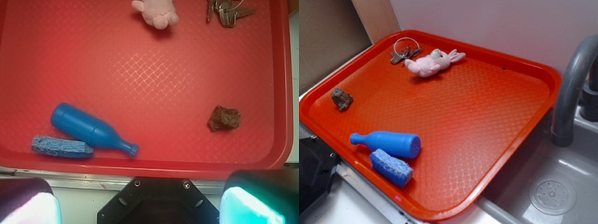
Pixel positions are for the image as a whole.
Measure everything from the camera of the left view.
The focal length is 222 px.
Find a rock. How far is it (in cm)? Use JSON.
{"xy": [224, 117], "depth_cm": 25.5}
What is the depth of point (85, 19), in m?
0.306
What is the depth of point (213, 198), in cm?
27.7
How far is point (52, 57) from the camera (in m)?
0.301
